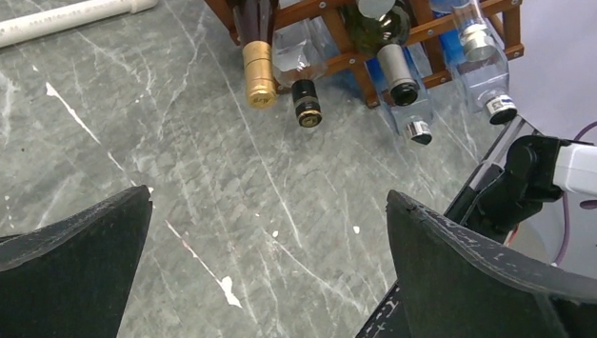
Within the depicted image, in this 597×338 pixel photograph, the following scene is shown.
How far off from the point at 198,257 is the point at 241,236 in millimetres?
52

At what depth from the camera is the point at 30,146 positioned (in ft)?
1.321

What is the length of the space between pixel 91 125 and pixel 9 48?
0.140m

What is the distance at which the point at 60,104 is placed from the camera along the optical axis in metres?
0.440

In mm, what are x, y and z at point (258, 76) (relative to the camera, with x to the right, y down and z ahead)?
(-38, -87, 383)

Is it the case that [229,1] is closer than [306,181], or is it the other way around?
[229,1]

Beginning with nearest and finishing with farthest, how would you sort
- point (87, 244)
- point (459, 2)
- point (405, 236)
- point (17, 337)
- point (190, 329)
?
point (17, 337) < point (87, 244) < point (405, 236) < point (190, 329) < point (459, 2)

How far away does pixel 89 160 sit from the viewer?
1.375 feet

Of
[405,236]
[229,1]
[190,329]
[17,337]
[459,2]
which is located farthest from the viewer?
[459,2]

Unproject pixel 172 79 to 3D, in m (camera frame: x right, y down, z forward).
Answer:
(-0.163, -0.116, 0.521)

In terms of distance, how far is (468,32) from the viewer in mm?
464

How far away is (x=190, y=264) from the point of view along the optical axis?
0.405m

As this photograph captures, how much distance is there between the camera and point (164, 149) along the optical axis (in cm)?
46.1

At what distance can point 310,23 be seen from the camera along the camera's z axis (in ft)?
1.690

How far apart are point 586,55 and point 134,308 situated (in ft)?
2.534

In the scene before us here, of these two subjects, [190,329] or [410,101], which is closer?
[190,329]

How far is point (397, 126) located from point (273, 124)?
16.4 centimetres

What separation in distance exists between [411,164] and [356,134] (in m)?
0.093

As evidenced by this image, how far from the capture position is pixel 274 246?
1.480 ft

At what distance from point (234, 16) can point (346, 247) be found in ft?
0.942

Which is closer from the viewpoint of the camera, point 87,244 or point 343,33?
point 87,244

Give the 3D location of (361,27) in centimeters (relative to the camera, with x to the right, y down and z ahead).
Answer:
(7.3, -16.6, 47.7)

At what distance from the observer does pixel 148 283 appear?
0.380 meters
